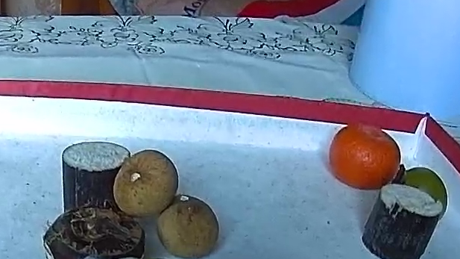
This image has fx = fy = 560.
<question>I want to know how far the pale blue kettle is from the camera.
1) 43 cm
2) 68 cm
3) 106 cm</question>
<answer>1</answer>
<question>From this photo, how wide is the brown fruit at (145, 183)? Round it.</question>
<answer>3 cm</answer>
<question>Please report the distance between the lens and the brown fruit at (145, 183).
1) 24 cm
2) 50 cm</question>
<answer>1</answer>
